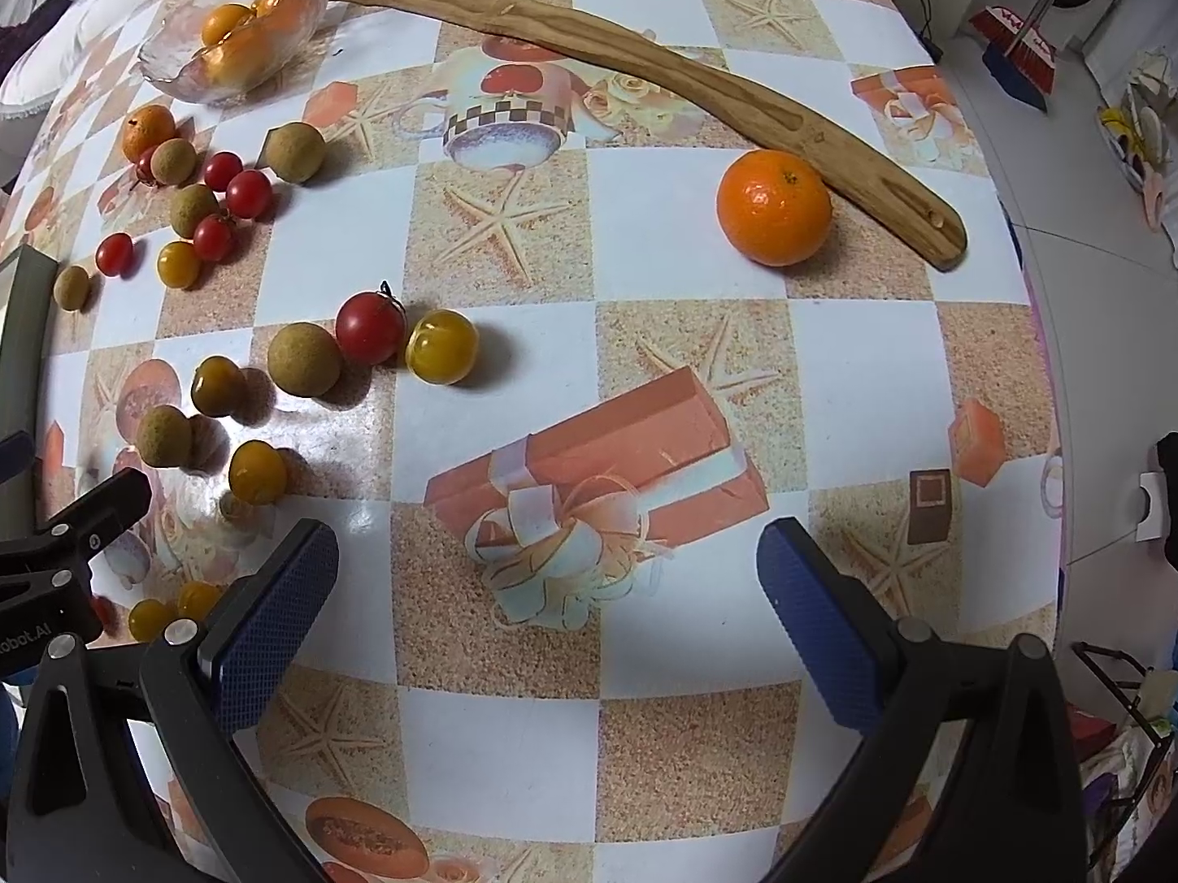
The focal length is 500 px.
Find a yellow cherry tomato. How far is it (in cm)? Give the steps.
Pixel: (442, 342)
Edge pixels: (426, 381), (459, 314)
Size in the image = sqrt((459 - 426)^2 + (381 - 314)^2) = 75 px
Physical size ≈ 2.2 cm
Depth = focal length * physical size / size in the image = 500 * 2.2 / 75 = 14.7 cm
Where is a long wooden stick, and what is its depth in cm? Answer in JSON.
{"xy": [767, 118], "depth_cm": 15.9}
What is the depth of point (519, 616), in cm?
14.0
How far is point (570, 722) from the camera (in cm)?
13.0
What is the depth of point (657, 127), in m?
0.173
